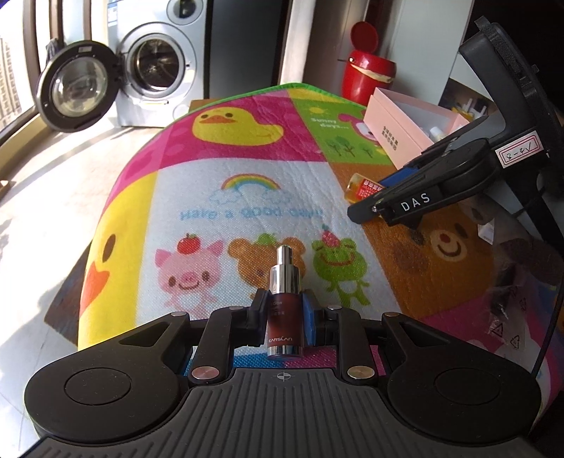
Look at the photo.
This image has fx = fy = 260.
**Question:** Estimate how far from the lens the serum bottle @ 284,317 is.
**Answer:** 5.3 inches

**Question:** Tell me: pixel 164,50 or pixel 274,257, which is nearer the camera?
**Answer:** pixel 274,257

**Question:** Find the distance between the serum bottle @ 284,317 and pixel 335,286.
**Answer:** 2.7 inches

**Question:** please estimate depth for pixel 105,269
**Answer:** 7.7 inches

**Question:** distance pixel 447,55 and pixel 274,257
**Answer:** 71.5 inches

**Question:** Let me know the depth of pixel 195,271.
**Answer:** 7.1 inches

